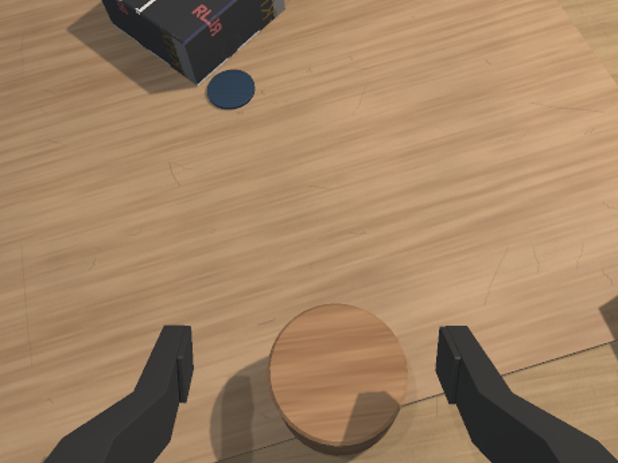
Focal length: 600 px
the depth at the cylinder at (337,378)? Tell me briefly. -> Around 7.9 inches.
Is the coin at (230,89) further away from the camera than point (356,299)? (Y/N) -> Y
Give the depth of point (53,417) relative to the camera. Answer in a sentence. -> I'd say 9.1 inches.
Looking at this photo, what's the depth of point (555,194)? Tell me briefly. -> Around 10.4 inches.
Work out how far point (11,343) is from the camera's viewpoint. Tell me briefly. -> Close to 9.7 inches.
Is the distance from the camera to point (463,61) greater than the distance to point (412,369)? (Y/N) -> Y
